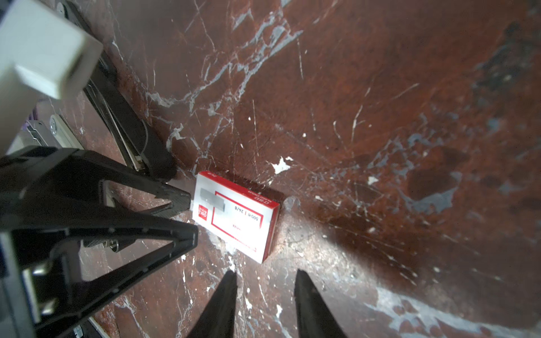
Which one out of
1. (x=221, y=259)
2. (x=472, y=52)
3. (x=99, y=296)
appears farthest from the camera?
(x=221, y=259)

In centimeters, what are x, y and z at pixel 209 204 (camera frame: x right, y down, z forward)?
(-4.1, 2.4, 14.5)

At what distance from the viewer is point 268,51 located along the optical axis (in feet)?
0.386

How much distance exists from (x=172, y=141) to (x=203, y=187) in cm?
6.1

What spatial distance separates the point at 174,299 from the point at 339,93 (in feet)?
0.813

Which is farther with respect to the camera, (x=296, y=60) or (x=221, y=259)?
(x=221, y=259)

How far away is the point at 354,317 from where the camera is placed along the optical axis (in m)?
0.112

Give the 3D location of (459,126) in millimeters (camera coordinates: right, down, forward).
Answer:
(81, -17, 79)

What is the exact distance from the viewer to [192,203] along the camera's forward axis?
0.174 metres

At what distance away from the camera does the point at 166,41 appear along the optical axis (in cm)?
16.3

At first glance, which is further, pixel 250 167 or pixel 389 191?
pixel 250 167

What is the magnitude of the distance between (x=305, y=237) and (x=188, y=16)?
0.573ft

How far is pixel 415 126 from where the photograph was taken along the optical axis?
86 mm

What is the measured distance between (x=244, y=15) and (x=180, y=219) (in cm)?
16.7

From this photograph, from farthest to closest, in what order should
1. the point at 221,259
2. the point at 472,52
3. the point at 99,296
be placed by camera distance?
the point at 221,259 > the point at 99,296 > the point at 472,52

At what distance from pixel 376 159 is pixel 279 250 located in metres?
0.082

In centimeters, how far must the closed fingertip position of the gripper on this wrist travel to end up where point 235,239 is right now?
4.6

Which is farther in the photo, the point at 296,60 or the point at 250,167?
the point at 250,167

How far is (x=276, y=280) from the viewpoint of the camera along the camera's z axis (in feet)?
0.447

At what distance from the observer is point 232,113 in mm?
138

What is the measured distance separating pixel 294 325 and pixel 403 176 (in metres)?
0.117

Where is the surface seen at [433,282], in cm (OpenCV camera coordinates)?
(8.1, 5.0, 9.0)

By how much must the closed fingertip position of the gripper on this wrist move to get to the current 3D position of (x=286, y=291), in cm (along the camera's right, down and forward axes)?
(1.7, 2.9, 3.9)

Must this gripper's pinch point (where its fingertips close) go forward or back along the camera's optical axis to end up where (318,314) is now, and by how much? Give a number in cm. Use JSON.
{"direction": "back", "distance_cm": 2.9}

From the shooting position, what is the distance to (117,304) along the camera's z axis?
0.304 m

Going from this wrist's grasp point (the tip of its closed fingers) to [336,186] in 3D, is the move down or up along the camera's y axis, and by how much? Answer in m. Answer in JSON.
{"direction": "up", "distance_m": 0.042}

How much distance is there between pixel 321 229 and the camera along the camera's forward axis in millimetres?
115
